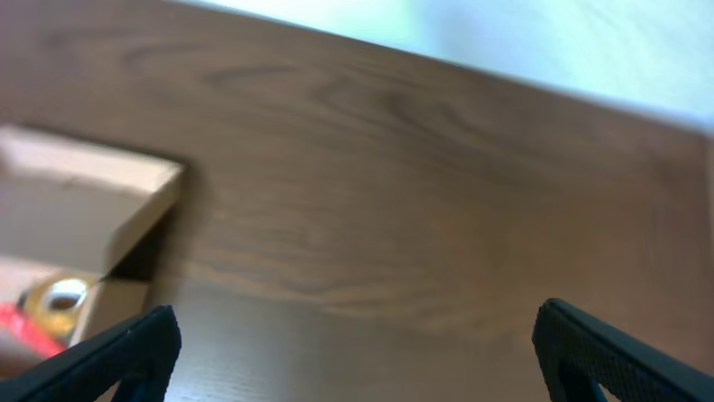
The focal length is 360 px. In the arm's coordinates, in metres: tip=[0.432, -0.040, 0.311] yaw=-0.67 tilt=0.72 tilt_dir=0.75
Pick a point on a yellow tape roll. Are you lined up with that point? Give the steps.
Yellow tape roll: at (56, 297)
Spot straight below the gripper: (317, 310)
Error right in the picture ≈ -0.246 m
Error up in the picture ≈ 0.011 m
Picture right, in the arm's axes = (cos(yaw), sin(yaw)) = (cos(-0.67), sin(-0.67)) = (0.784, -0.621)
Picture up, in the arm's axes = (-sin(yaw), cos(yaw)) = (0.621, 0.784)
Move = error right × picture right + error up × picture up = -0.246 × (0.784, -0.621) + 0.011 × (0.621, 0.784) = (-0.186, 0.161) m
Goal = tip + move = (0.432, -0.040) + (-0.186, 0.161) = (0.246, 0.121) m
Length of the move = √((-0.186)² + 0.161²) = 0.246 m
Lined up (within 0.02 m)? 0.246 ≥ 0.02, so no
